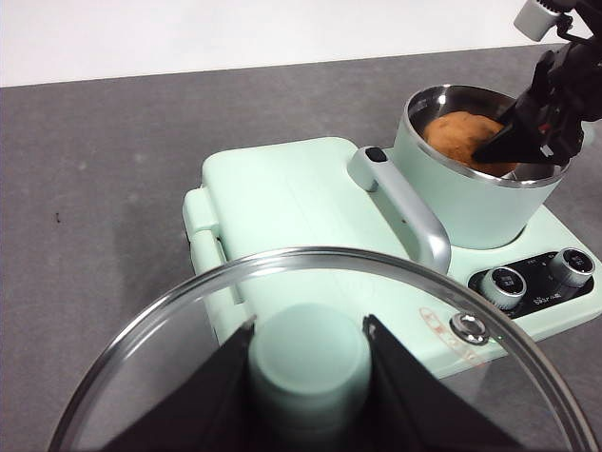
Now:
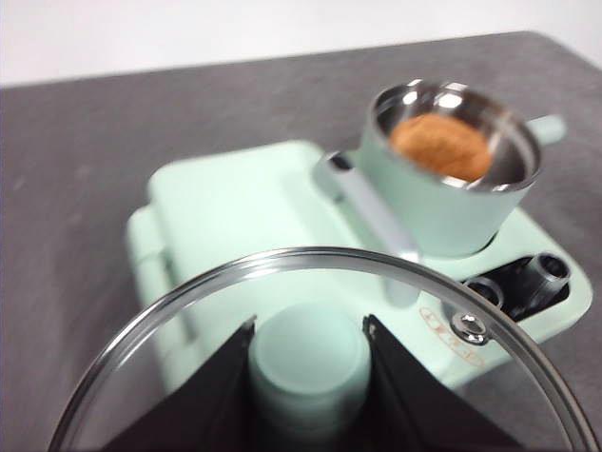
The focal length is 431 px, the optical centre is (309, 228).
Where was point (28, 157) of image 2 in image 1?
[91, 143]
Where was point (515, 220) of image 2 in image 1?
[543, 216]
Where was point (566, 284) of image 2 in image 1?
[590, 277]
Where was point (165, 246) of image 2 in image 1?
[216, 221]
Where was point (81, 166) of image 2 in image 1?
[137, 153]
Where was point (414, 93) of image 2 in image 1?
[446, 96]
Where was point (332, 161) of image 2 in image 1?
[367, 153]
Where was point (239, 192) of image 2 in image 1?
[282, 178]
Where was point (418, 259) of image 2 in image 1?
[447, 241]
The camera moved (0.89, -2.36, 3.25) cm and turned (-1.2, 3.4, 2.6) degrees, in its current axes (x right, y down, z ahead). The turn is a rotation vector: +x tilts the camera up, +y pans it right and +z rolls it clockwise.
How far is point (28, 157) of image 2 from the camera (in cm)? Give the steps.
In image 1: (91, 143)
Lens distortion: small
Corrected for the turn = (91, 143) rotated by (1.2, -3.4, -2.6) degrees = (53, 142)
Shift in x = 53 − 28 = 25 px
Pixels from centre = 53 − 309 = -256 px
Depth = (focal length × move right − pixels from centre × move ahead) / shift = (431 × 0.89 − (-256) × 3.25) / 25 = (383.59 − (-832)) / 25 = 1215.59 / 25 = 48.6 cm
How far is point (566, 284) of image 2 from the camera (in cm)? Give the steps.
In image 1: (590, 277)
Lens distortion: small
Corrected for the turn = (590, 277) rotated by (1.2, -3.4, -2.6) degrees = (556, 255)
Shift in y = 255 − 284 = -29 px
Pixels from centre = 255 − 228 = 27 px
Depth = (focal length × move down − pixels from centre × move ahead) / shift = (431 × (-2.36) − 27 × 3.25) / (-29) = (-1017.16 − 87.75) / (-29) = -1104.91 / (-29) = 38.1 cm
